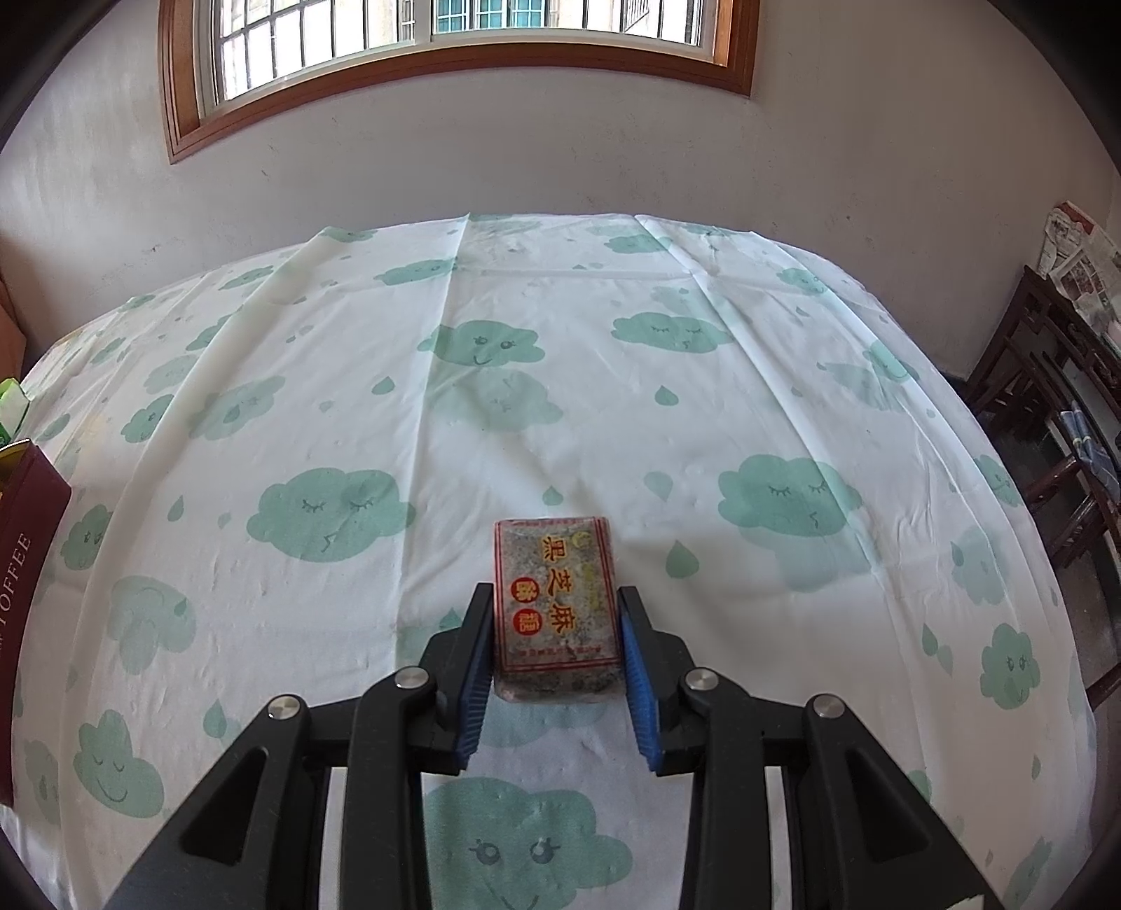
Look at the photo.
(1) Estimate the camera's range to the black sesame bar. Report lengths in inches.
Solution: approx. 4.3 in
